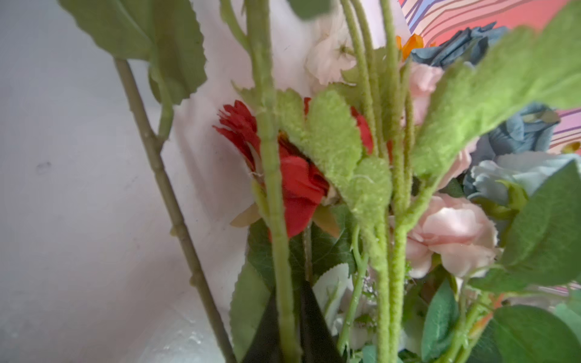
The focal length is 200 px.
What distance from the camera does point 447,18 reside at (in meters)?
0.29

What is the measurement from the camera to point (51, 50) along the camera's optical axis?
7.3 centimetres

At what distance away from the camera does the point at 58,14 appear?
0.07m

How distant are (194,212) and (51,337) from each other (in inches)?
2.25

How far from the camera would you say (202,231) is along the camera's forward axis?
3.96 inches

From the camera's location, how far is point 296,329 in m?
0.06

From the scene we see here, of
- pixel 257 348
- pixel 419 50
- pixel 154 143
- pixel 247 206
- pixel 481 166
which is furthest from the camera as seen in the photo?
pixel 419 50

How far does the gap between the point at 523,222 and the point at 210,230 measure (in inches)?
6.31

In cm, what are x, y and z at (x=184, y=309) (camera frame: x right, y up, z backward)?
(-5.0, -5.6, -9.4)

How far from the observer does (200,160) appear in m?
0.10

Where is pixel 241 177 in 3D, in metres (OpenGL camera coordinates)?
(-0.029, 0.001, -0.115)

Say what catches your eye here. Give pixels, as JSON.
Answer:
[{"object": "fuzzy green stem", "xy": [276, 220]}, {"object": "orange-red bloom", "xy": [299, 188]}]

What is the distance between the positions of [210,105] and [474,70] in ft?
0.36

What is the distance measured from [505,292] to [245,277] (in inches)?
5.29

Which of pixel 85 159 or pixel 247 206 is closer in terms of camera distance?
pixel 85 159

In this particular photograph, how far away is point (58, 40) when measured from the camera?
7.4 centimetres

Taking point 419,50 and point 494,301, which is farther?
point 419,50

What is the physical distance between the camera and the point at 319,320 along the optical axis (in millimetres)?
67
